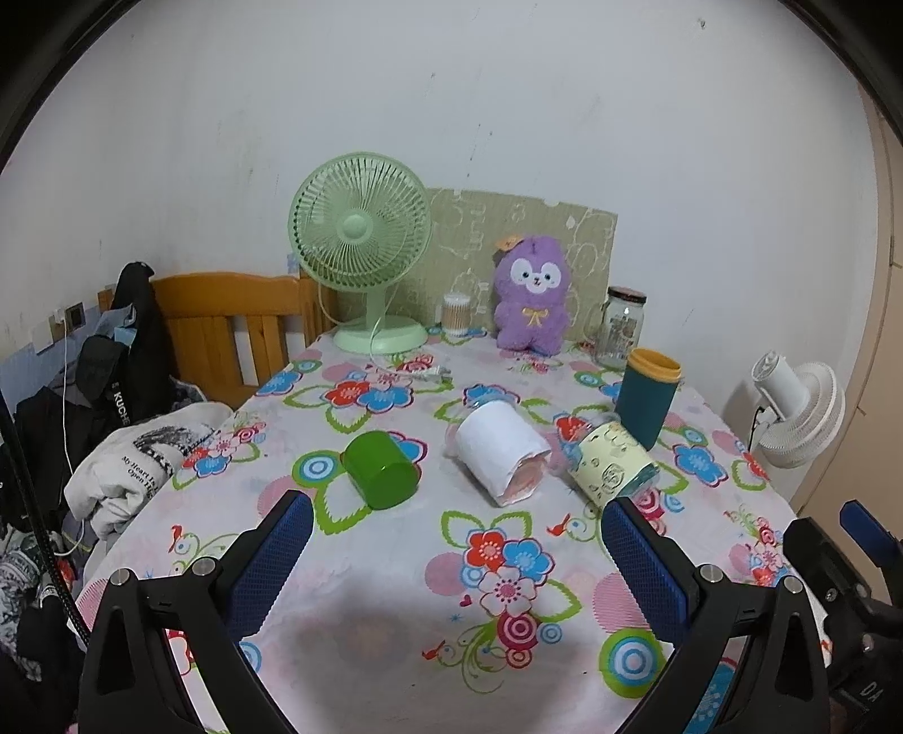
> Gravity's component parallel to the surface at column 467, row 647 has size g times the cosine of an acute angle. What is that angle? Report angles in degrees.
90
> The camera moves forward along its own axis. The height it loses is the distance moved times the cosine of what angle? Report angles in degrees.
66
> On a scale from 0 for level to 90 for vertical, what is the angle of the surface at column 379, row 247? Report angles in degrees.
80
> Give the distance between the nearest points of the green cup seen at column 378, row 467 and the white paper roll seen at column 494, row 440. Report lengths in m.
0.040
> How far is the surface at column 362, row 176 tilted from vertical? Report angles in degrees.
12
